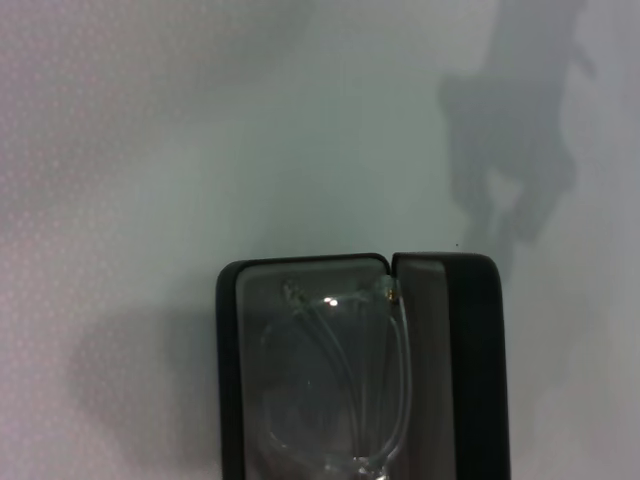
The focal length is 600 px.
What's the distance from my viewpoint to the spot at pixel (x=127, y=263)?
Around 7.6in
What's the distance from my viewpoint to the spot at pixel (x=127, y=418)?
Around 7.5in
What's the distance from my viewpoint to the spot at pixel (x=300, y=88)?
Around 9.0in
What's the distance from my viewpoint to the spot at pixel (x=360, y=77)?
Around 9.6in
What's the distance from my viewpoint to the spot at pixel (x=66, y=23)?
Around 7.3in
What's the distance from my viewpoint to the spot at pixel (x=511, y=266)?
Around 11.4in
